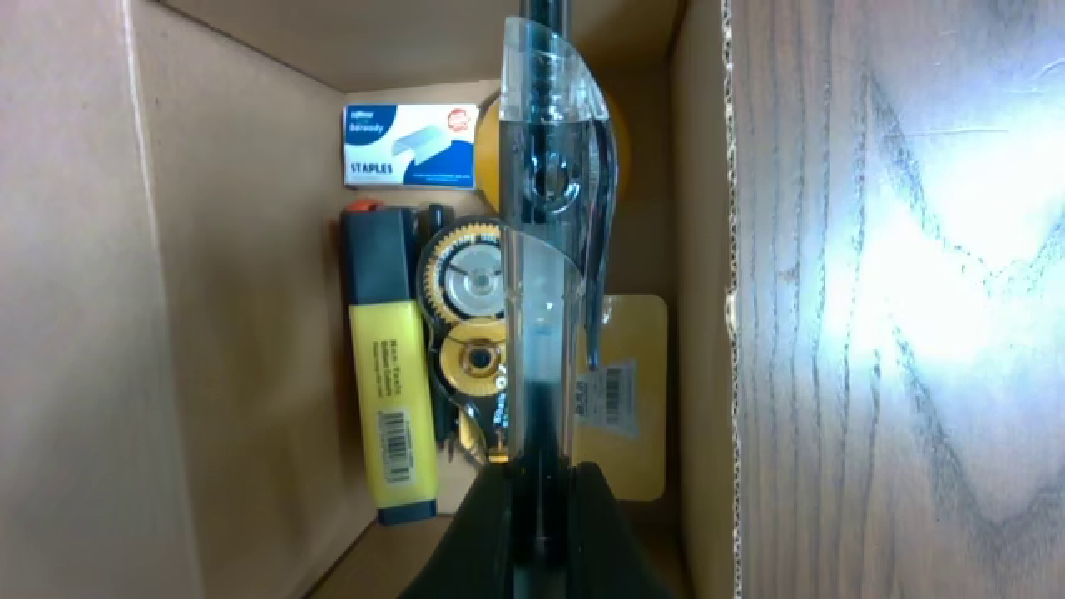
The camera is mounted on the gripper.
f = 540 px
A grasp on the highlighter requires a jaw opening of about 2.5 cm.
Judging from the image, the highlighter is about 11.4 cm long.
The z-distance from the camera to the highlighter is 19.1 cm.
